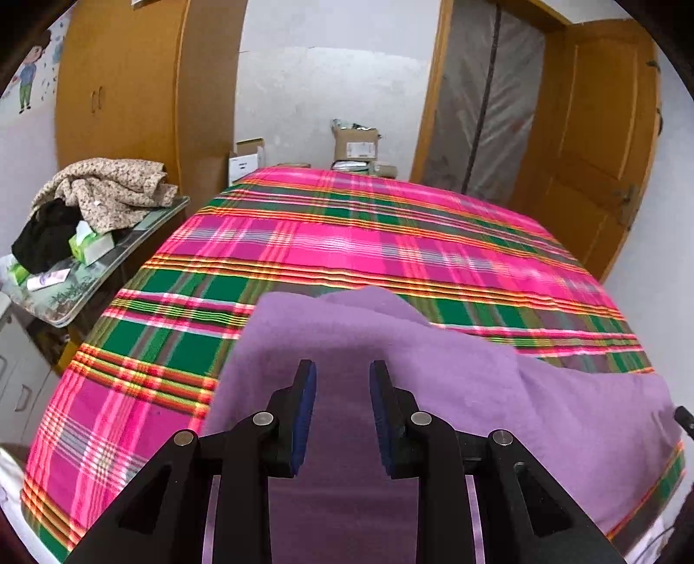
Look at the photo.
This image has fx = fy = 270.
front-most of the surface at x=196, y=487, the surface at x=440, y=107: the surface at x=196, y=487
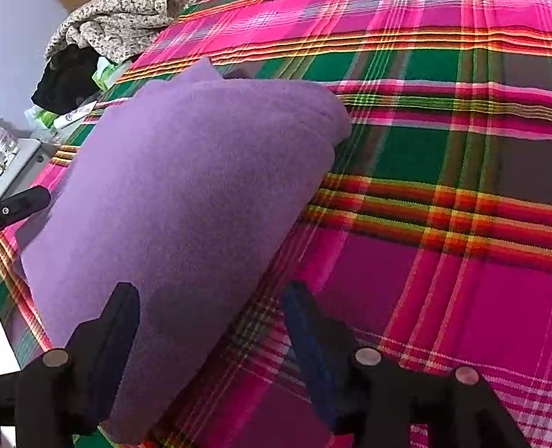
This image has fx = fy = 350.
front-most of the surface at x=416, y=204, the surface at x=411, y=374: the surface at x=411, y=374
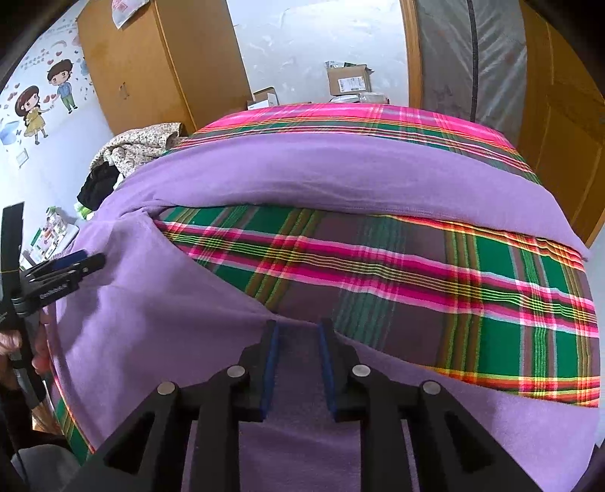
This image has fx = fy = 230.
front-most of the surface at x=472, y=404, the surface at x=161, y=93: the surface at x=472, y=404
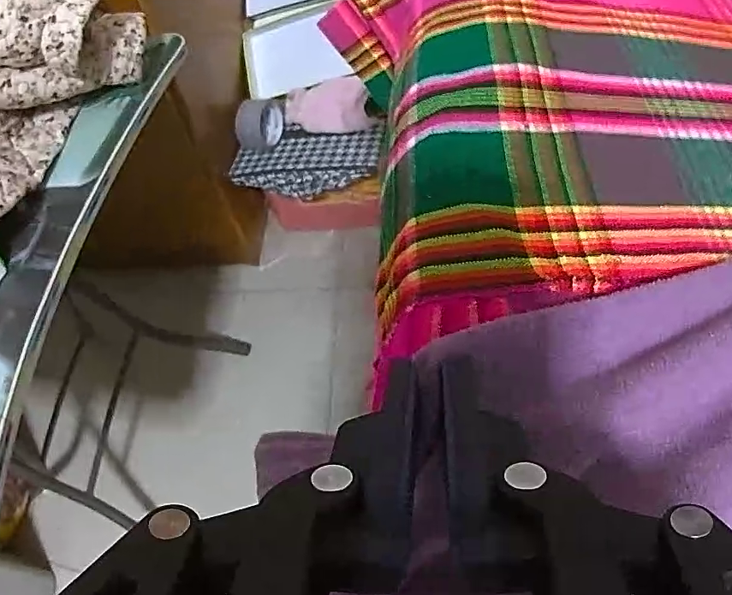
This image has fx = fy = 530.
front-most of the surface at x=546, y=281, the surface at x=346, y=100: the surface at x=546, y=281
